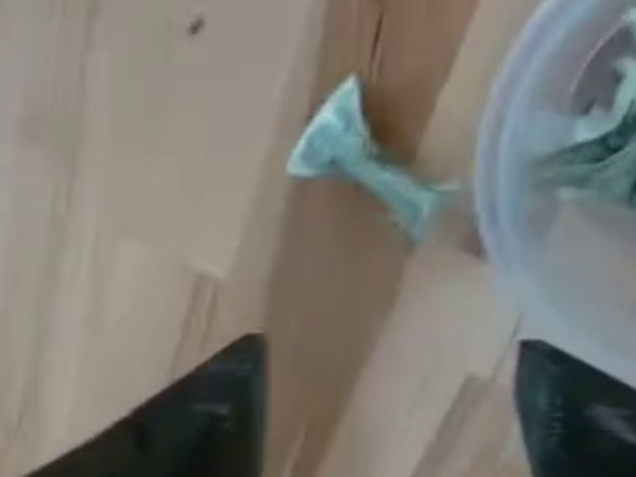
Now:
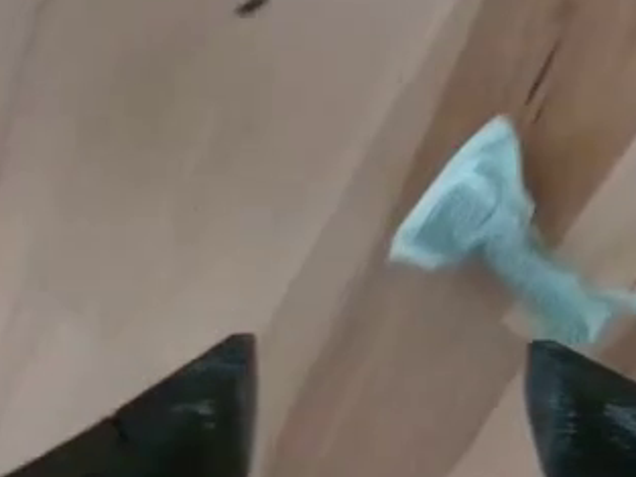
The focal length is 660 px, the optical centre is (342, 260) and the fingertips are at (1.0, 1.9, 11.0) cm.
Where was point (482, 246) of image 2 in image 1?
[336, 160]
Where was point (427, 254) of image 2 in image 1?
[306, 169]
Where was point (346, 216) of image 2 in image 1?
[273, 155]
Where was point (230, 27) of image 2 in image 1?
[186, 44]
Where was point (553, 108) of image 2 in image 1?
[389, 59]
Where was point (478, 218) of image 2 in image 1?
[334, 141]
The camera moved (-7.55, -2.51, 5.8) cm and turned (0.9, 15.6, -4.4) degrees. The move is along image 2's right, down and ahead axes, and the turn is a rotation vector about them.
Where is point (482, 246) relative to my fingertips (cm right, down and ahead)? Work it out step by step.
Same point in image 1: (336, 160)
Lens distortion: small
Corrected for the turn = (336, 160) rotated by (-0.9, -15.6, 4.4) degrees = (159, 160)
Disparity in x = 159 - 482 = -323 px
Pixels from centre = 159 - 342 = -183 px
Depth = (focal length * move right - pixels from centre * move ahead) / disparity = (660 * (-7.55) - (-183) * 5.8) / (-323) = (-4983 - (-1061.4)) / (-323) = -3921.6 / (-323) = 12.1 cm
Right of the camera = (x - centre x) * depth / focal length = (482 - 342) * 12.1 / 660 = 2.6 cm
Down from the camera = (y - centre y) * depth / focal length = (246 - 260) * 12.1 / 660 = -0.3 cm
From the fingertips = (right, down, depth) - fingertips = (2.6, -0.3, 12.1) - (1.0, 1.9, 11.0) = (1.6, -2.2, 1.1) cm
If I closed now, would that point be between the fingertips? no
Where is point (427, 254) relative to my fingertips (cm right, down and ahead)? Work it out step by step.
Same point in image 1: (306, 169)
Lens distortion: small
Corrected for the turn = (306, 169) rotated by (-0.9, -15.6, 4.4) degrees = (126, 165)
Disparity in x = 126 - 427 = -301 px
Pixels from centre = 126 - 342 = -216 px
Depth = (focal length * move right - pixels from centre * move ahead) / disparity = (660 * (-7.55) - (-216) * 5.8) / (-301) = (-4983 - (-1252.8)) / (-301) = -3730.2 / (-301) = 12.4 cm
Right of the camera = (x - centre x) * depth / focal length = (427 - 342) * 12.4 / 660 = 1.6 cm
Down from the camera = (y - centre y) * depth / focal length = (254 - 260) * 12.4 / 660 = -0.1 cm
From the fingertips = (right, down, depth) - fingertips = (1.6, -0.1, 12.4) - (1.0, 1.9, 11.0) = (0.6, -2.0, 1.4) cm
If I closed now, would that point be between the fingertips? no
